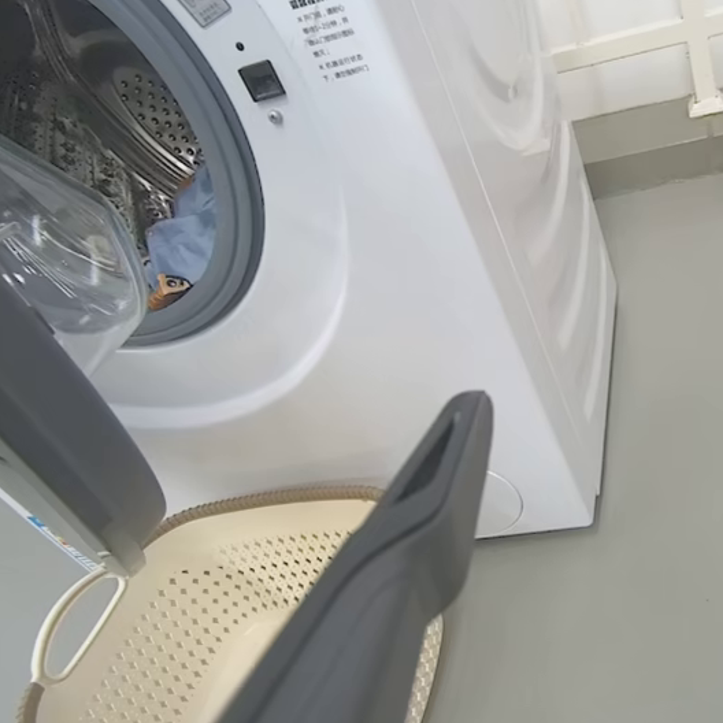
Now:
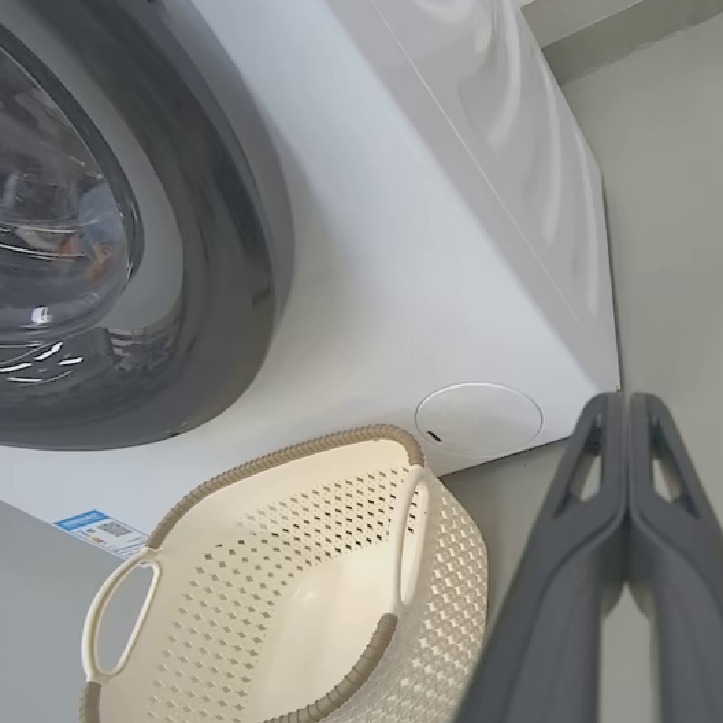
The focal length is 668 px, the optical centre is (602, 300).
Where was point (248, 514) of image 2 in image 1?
[222, 547]
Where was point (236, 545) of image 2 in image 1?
[201, 575]
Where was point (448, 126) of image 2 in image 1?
[498, 238]
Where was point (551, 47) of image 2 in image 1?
[593, 164]
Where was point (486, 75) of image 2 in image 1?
[536, 195]
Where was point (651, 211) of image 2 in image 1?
[655, 334]
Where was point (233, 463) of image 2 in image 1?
[220, 495]
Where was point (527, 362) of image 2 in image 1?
[519, 455]
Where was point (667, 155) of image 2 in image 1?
[679, 285]
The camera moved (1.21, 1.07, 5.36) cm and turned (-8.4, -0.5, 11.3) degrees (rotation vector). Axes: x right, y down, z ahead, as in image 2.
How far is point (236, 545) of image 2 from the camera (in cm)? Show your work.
Same point in image 1: (201, 575)
Lens distortion: small
Without the rotation = (201, 575) rotated by (8.4, 0.5, -11.3) degrees = (279, 533)
Parallax in x = 279 - 236 = 43 px
Pixels from centre = 279 - 602 = -323 px
Depth = (focal length · move right - pixels from centre · move ahead) / parallax = (668 · 1.21 - (-323) · 5.36) / 43 = (808.28 - (-1731.28)) / 43 = 2539.56 / 43 = 59.1 cm
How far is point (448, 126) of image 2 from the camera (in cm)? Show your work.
Same point in image 1: (498, 238)
Lens distortion: small
Without the rotation = (498, 238) rotated by (8.4, 0.5, -11.3) degrees = (482, 160)
Parallax in x = 482 - 448 = 34 px
Pixels from centre = 482 - 602 = -120 px
Depth = (focal length · move right - pixels from centre · move ahead) / parallax = (668 · 1.21 - (-120) · 5.36) / 34 = (808.28 - (-643.2)) / 34 = 1451.48 / 34 = 42.7 cm
